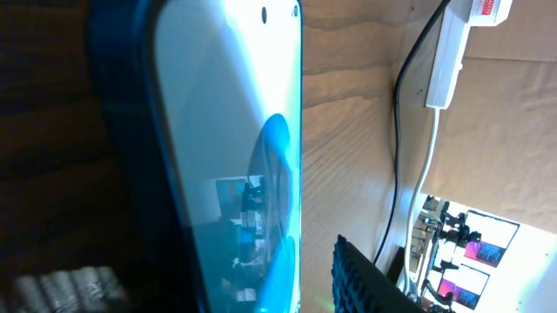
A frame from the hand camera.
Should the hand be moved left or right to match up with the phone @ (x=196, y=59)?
Left

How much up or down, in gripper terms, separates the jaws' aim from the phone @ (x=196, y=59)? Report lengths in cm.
6.4 cm up

